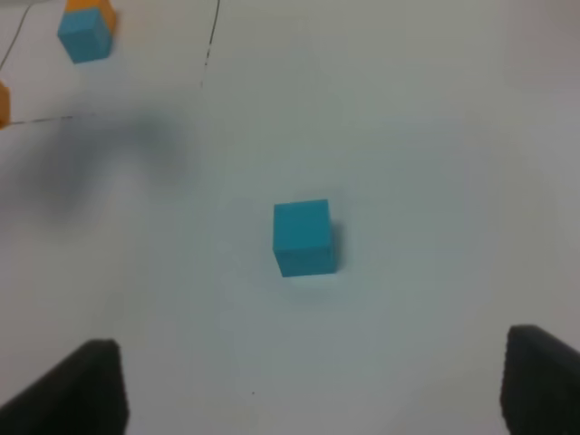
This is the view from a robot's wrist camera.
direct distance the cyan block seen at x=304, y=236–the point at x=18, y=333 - 22.7 cm
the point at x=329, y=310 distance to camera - 39.8 cm
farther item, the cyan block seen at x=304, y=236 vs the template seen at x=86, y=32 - the template
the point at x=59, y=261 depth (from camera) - 45.3 cm
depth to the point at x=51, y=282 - 44.2 cm
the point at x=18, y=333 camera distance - 41.6 cm
